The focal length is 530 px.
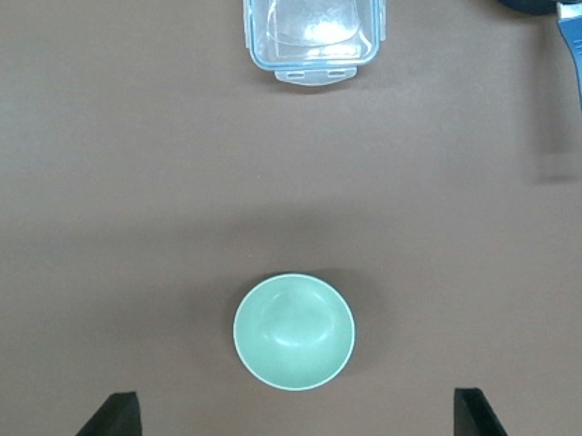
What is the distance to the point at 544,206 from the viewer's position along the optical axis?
23.04 inches

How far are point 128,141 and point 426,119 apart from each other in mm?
343

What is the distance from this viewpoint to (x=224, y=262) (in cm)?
63.8

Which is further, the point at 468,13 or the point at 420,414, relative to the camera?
the point at 420,414

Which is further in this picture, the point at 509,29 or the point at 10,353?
the point at 10,353

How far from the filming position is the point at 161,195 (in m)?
0.634

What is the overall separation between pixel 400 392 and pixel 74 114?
1.659ft

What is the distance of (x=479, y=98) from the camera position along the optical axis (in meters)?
0.575

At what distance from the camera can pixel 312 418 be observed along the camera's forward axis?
0.656m

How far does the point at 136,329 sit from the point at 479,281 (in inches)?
16.35

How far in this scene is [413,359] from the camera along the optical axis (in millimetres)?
630

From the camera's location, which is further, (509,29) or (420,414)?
(420,414)

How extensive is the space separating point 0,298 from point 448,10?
2.062ft

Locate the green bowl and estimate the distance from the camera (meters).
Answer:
(295, 332), 0.635 meters

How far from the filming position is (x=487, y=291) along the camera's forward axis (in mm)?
608

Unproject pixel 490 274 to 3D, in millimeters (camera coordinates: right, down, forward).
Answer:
(233, 67, 604)

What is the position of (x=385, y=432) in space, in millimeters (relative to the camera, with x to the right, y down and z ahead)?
(116, 263, 648)

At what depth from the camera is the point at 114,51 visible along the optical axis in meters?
0.614
